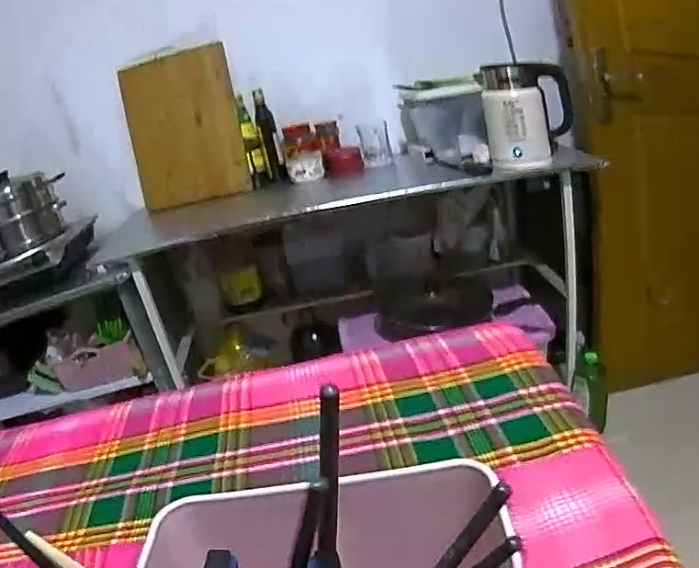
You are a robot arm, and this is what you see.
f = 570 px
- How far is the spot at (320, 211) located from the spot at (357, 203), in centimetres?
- About 8.2 cm.
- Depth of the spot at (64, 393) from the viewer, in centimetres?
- About 128.6 cm.
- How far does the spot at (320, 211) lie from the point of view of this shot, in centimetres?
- About 121.0 cm.
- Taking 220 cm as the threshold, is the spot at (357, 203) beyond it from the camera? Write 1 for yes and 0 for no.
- 0
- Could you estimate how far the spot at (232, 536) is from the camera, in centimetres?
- About 23.6 cm.
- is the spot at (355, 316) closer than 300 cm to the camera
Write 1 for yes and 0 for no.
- 1
